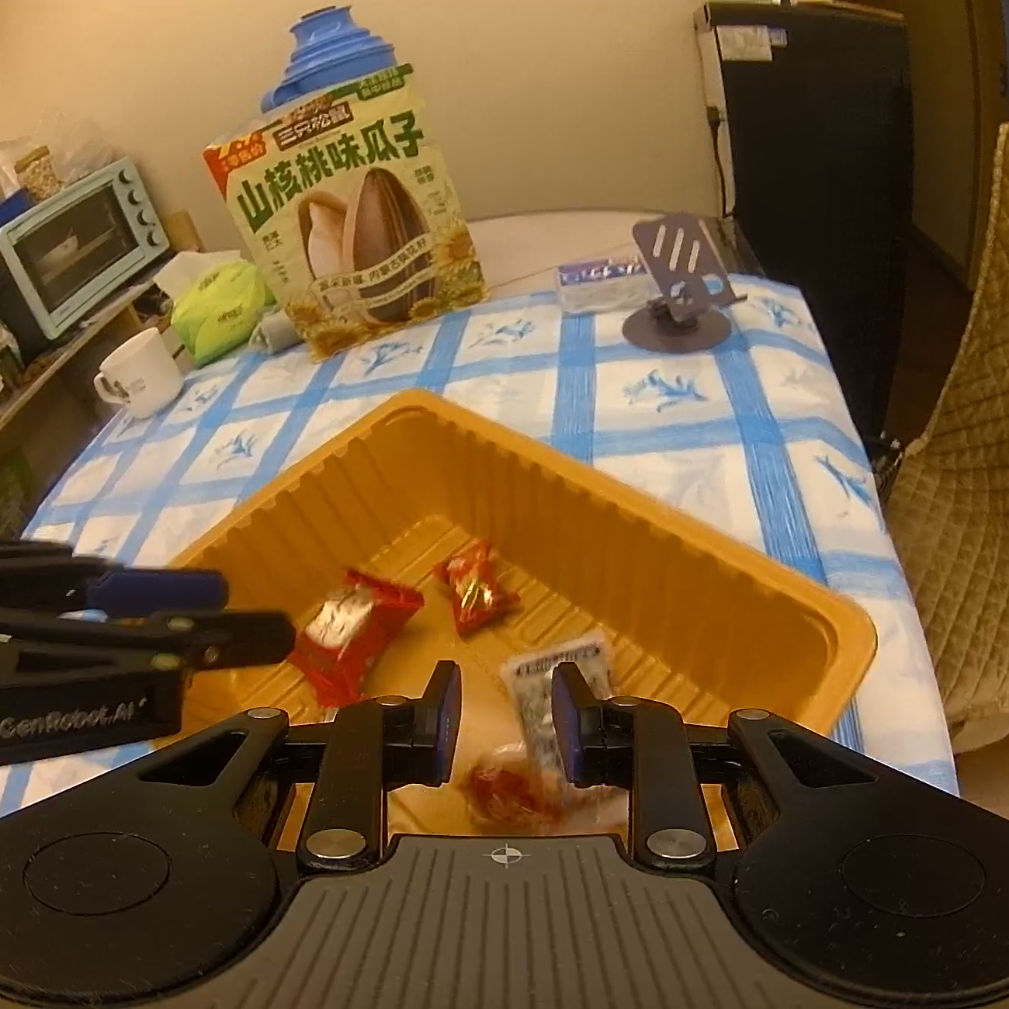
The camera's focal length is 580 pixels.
How far from the camera would you say the red snack packet at (362, 615) is? Round it.
10 inches
Tell me the distance between the camera and the white mug. Round it.
21 inches
With the gripper opened to 3.1 inches, will the red snack packet at (362, 615) fit between the fingers? (yes/no)
yes
